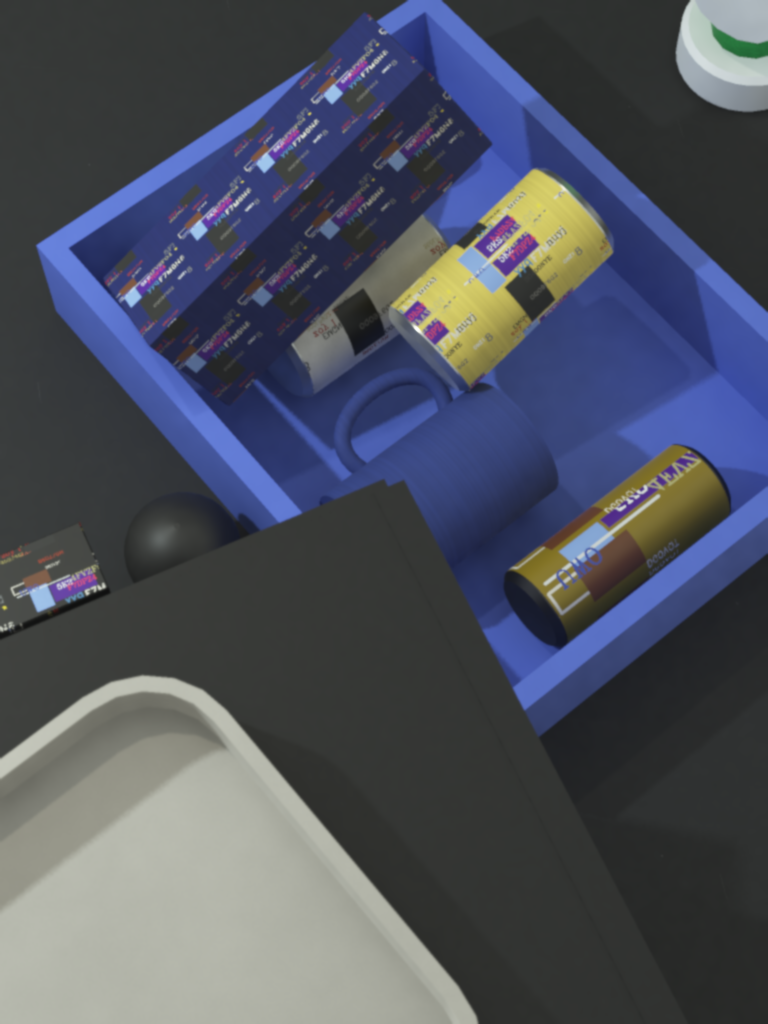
lens-to-can located at (617, 545) distance (mm) = 1100
the box located at (296, 211) distance from viewpoint (mm) = 1059
farther of the mug located at (454, 461) and the surface at (459, 194) = surface at (459, 194)
estimated 3D distance, the can located at (617, 545) to the surface at (726, 459) (mm) = 121
farther from viewpoint the surface at (732, 578) vs the surface at (509, 7) = surface at (509, 7)
